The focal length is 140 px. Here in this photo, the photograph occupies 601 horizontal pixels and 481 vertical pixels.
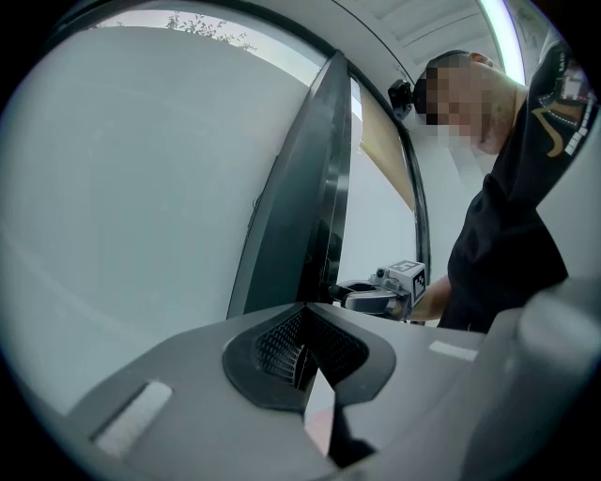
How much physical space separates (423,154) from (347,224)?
1121mm

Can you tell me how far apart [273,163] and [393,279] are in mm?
323

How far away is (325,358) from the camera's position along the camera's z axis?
3.06 inches

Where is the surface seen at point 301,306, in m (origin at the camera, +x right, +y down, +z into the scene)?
(0.000, 0.050, 0.098)

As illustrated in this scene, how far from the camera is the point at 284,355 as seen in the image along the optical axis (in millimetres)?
79

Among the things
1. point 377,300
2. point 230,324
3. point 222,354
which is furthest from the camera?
point 377,300

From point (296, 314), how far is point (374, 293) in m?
0.18

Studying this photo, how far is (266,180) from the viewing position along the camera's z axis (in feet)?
0.82

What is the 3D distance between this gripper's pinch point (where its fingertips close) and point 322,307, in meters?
0.01

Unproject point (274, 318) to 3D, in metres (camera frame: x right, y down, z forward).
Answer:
(-0.017, 0.051, 0.082)

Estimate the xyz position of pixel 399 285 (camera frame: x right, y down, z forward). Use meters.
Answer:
(0.179, 0.086, 0.224)

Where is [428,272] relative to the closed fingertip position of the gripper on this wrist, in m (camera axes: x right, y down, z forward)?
(0.681, 0.134, 0.499)

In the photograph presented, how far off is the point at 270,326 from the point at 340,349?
43 mm

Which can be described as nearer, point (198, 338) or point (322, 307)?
point (198, 338)

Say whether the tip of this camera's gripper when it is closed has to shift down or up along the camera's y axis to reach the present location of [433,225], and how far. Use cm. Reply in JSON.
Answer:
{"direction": "up", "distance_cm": 12.9}

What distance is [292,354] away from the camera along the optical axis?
3.38 inches

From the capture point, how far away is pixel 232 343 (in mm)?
58

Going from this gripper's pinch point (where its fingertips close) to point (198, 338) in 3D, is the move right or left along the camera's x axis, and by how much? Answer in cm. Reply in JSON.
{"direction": "left", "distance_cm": 6.3}

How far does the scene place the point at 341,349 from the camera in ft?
0.23

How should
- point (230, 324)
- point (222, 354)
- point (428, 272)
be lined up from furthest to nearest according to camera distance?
point (428, 272) > point (230, 324) > point (222, 354)

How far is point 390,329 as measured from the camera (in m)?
0.07

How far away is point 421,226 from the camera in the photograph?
0.69m

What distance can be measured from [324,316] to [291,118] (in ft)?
1.35

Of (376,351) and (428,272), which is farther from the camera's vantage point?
(428,272)

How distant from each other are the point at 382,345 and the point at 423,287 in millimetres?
280

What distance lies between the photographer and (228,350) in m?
0.05
